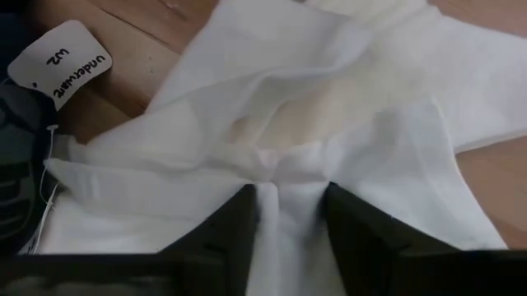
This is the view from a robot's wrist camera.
Q1. Hey, how would you shift the paper tag at (67, 57) so it ends up where the white cloth at (158, 172) is? Use the camera's left/right, up/down and forward/back. In centimeters, please.
A1. Right by 6.1 cm; down by 6.3 cm; back by 2.0 cm.

Q2. I need to know whether the paper tag is too wide for fingers that open to 2 cm. Is it? Yes or no?
A2. Yes.

